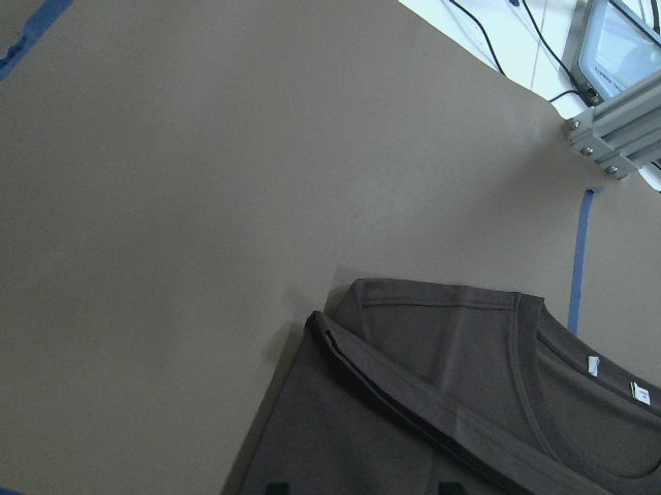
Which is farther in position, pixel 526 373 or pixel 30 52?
pixel 526 373

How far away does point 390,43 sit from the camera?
36.8cm

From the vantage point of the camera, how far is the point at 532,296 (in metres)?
0.35

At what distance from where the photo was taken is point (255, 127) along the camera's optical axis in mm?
294

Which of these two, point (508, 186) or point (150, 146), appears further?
point (508, 186)

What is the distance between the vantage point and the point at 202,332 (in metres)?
0.24

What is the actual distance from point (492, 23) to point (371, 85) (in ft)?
1.18

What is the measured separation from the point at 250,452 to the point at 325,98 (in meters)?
0.22

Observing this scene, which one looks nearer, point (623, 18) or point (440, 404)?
point (440, 404)

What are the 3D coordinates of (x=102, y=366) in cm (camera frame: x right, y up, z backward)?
(-10.5, -5.3, -22.0)

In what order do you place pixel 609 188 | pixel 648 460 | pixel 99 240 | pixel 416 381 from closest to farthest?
pixel 99 240, pixel 416 381, pixel 648 460, pixel 609 188

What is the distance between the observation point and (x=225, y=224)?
0.27m

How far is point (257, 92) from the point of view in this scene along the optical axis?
0.990 ft

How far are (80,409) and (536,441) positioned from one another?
0.27 meters

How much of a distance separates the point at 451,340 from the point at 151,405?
184mm

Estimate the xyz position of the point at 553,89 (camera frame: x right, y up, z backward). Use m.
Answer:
(0.288, 0.210, -0.623)

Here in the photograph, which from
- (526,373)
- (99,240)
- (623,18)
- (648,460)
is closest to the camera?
(99,240)

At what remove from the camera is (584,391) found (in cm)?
34.7

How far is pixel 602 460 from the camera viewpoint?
1.100 feet

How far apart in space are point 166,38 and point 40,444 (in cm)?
22.6

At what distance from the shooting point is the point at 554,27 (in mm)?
671

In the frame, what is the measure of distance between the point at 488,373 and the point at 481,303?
0.05 metres

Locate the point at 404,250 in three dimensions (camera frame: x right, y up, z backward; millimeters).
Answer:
(48, 0, -315)
